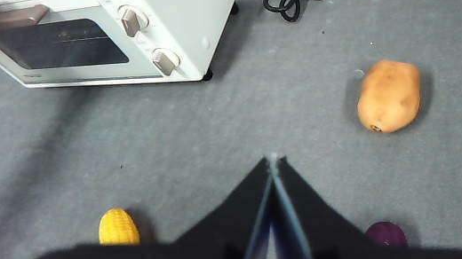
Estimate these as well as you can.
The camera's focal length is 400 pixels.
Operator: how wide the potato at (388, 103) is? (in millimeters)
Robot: I'd say 62 mm.
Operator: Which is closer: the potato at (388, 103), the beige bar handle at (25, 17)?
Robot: It's the potato.
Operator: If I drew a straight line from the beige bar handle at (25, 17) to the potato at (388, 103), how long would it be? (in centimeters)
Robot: That's roughly 44.3 cm.
